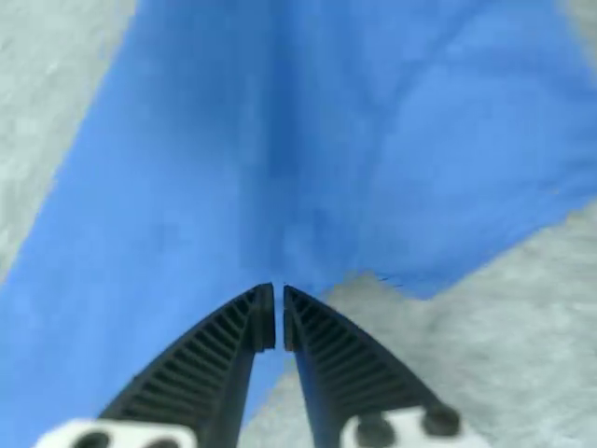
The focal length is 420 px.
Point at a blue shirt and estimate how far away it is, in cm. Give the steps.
Position in the image: (373, 140)
Edges: (34, 224), (549, 224)
Apparent size = 549 - 34 = 515 px
Physical size: about 24.9 cm
Depth = focal length * physical size / apparent size = 420 * 24.9 / 515 = 20.3 cm
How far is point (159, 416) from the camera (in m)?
0.081
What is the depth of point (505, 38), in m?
0.178
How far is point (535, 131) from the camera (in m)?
0.183
